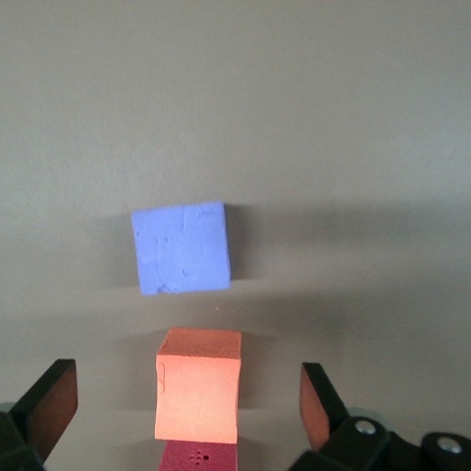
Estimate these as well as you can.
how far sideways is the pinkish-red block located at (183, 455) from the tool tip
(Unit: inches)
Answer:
0.6 in left
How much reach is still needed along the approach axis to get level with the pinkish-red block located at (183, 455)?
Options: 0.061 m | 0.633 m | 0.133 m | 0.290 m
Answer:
0.133 m
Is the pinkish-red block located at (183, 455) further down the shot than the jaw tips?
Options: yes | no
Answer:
yes
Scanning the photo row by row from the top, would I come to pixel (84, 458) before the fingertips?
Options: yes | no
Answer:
no
